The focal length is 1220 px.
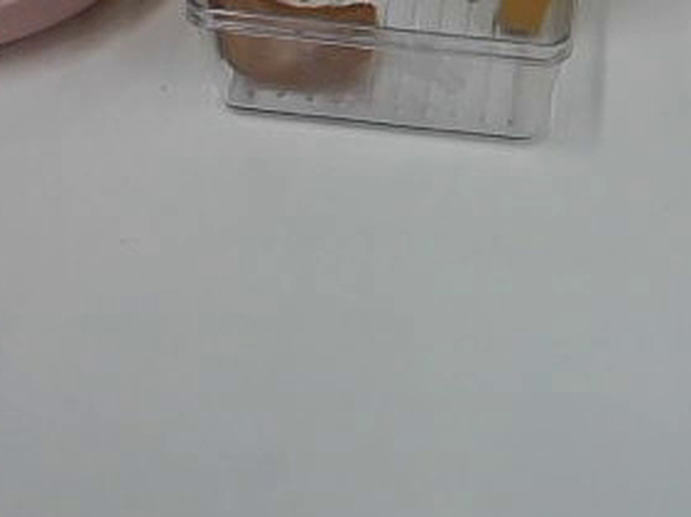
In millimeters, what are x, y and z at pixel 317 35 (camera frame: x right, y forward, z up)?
(-9, 420, 75)

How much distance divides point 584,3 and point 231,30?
15.3 cm

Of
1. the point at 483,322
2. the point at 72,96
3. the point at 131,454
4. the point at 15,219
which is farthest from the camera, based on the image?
the point at 72,96

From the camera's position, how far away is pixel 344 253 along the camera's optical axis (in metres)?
0.42

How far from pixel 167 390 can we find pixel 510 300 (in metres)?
0.12

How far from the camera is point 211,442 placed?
0.37m

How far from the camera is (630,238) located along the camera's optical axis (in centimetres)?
41.7

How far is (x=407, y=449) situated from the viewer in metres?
0.37

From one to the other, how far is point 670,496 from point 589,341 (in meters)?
0.06

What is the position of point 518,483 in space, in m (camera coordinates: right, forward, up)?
(0.052, 0.361, -0.067)

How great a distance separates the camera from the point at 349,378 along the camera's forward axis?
0.39m

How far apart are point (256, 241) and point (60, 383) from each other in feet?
0.26

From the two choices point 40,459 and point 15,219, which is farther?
point 15,219

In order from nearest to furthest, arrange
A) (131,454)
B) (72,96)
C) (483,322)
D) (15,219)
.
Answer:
(131,454)
(483,322)
(15,219)
(72,96)

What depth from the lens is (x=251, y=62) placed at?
438 mm

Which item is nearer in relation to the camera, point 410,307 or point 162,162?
point 410,307

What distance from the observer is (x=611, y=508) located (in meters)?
0.35

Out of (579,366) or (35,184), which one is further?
(35,184)

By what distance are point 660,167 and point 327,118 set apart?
123 millimetres

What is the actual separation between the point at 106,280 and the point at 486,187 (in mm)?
134

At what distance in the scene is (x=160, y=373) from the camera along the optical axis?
38.9cm

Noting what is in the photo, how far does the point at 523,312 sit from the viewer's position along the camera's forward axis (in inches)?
15.72

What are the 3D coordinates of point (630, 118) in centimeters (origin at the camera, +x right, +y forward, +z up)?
(10.6, 45.2, 5.2)
